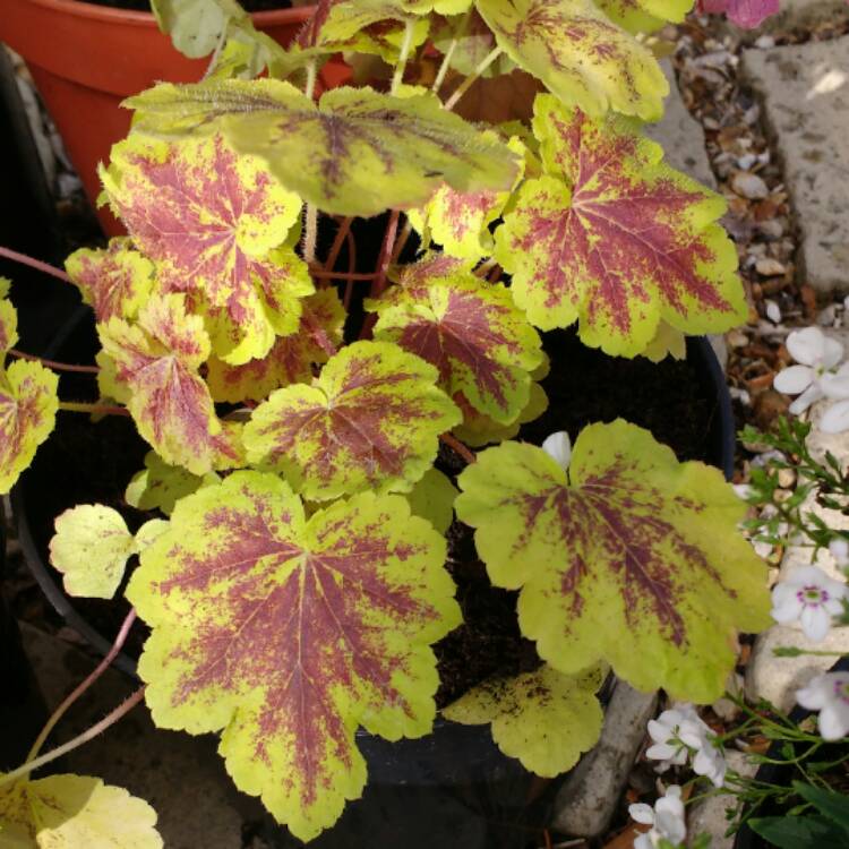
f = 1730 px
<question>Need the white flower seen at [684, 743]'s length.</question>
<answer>Approx. 24mm</answer>
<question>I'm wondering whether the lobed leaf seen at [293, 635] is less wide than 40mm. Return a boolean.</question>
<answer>False</answer>
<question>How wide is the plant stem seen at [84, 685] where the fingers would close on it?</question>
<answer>Approx. 2mm</answer>
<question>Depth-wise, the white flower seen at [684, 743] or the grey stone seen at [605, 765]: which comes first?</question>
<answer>The white flower</answer>
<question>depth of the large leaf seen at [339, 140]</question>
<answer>Approx. 399mm</answer>
